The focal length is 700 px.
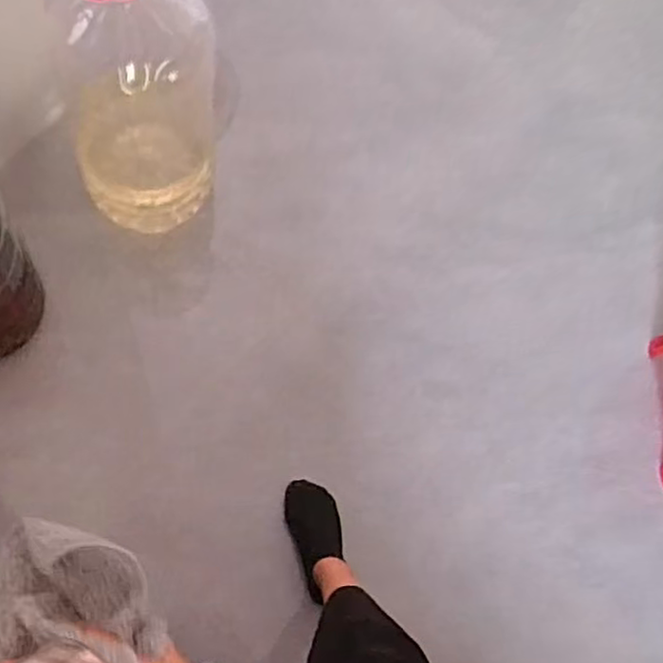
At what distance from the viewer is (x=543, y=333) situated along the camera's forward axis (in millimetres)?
1301

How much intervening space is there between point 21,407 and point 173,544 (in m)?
0.355

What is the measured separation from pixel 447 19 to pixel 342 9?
199 mm

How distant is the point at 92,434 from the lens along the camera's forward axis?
113.0 cm

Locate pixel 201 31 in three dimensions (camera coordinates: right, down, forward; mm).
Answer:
(-185, -376, 1035)

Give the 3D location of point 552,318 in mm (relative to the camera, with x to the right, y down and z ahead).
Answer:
(369, 1, 1313)

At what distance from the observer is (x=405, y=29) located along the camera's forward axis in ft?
4.955

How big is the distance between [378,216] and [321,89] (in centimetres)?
25.0

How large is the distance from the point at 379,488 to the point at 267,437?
0.206 meters

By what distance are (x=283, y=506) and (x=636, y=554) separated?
608 mm

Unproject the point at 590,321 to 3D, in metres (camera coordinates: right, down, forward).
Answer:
(0.432, 0.007, 1.314)

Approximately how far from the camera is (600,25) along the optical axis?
158.2 centimetres

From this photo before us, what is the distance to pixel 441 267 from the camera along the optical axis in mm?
1321

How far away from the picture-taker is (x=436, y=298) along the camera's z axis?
4.252ft

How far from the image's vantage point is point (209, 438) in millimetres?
1148

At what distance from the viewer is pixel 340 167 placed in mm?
1370

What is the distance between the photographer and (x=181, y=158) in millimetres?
1241
